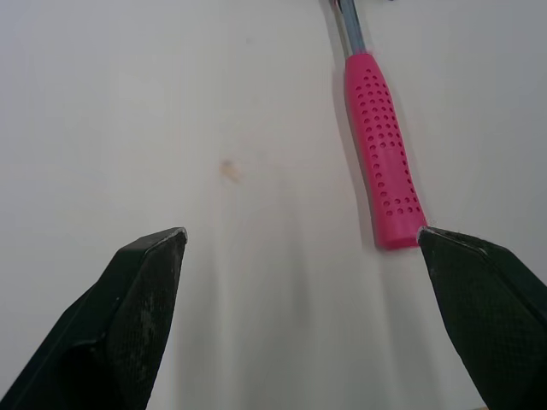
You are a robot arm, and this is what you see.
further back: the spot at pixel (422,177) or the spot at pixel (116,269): spot at pixel (422,177)
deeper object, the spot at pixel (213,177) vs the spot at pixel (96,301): spot at pixel (213,177)
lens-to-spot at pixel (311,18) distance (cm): 19.3
